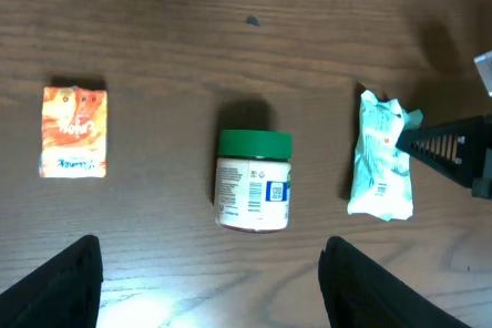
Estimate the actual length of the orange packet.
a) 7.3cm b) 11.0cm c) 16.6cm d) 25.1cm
a) 7.3cm
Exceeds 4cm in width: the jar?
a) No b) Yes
b) Yes
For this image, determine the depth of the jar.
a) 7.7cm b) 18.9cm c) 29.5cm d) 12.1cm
c) 29.5cm
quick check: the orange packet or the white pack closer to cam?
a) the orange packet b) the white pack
a) the orange packet
